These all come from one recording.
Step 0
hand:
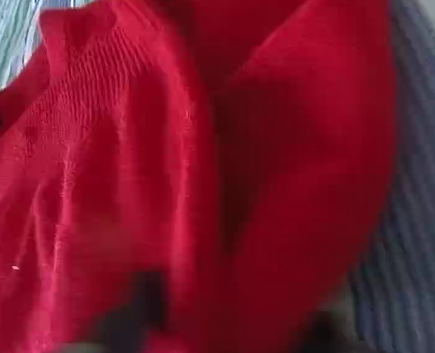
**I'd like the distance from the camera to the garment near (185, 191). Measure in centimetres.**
9.1 centimeters

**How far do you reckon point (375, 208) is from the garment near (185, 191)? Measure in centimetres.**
4.6 centimeters

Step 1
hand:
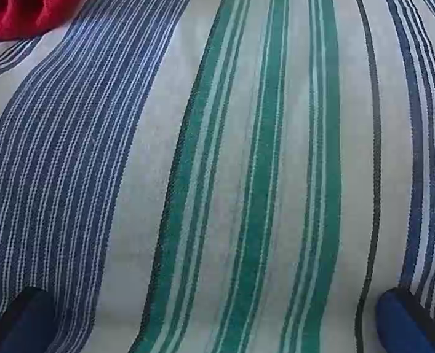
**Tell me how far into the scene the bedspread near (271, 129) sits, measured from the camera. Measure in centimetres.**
12.3 centimeters

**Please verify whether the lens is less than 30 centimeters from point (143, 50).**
yep

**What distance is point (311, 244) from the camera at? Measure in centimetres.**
10.5 centimeters

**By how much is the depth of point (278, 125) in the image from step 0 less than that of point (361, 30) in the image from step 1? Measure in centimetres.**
5.9 centimeters

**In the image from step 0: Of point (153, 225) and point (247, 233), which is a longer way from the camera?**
point (153, 225)

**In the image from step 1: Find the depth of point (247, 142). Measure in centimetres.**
12.0 centimeters

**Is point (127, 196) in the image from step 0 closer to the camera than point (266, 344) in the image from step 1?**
nope

